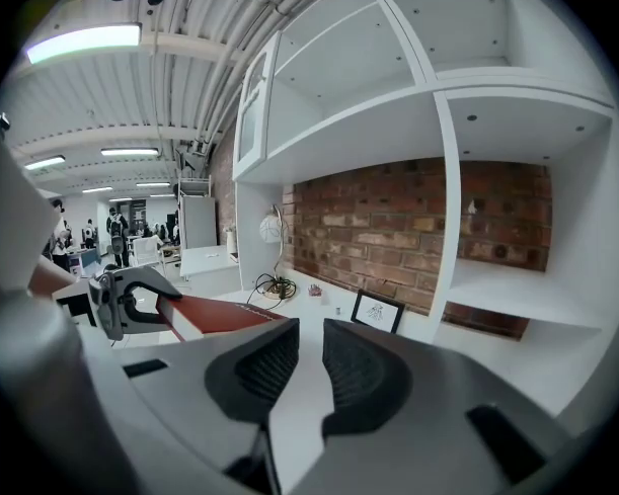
Of point [451, 224] and point [409, 283], the more remote from the camera is point [409, 283].
Point [229, 219] appears at a camera distance of 1.918 meters.
In this image, the depth of point [286, 307] is roughly 0.581 meters.
The vector from point [286, 307] to point [229, 219] has a length of 1.773 meters.
Seen from the camera, point [252, 120] lies at a depth of 0.441 meters.
Of point [248, 149] and point [341, 118], the one in front from the camera's view is point [341, 118].
The straight-line distance between point [409, 283] and point [451, 224] is 0.373 meters.
